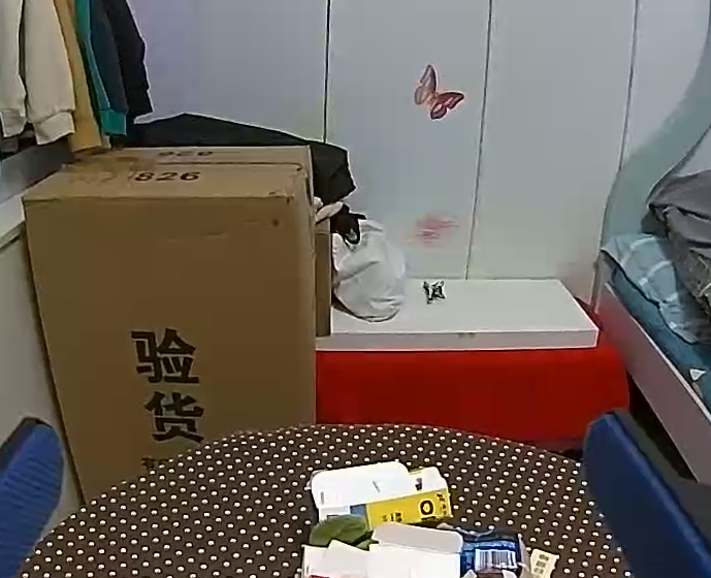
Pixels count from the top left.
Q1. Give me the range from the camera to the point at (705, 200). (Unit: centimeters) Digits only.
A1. 141.0

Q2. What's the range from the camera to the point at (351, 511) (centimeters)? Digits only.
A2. 41.4

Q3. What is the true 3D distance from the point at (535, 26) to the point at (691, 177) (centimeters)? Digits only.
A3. 57.5

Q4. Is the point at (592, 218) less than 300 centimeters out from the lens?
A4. yes

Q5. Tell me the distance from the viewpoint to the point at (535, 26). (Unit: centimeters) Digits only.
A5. 144.2

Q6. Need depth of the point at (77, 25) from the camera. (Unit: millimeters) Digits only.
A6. 1008

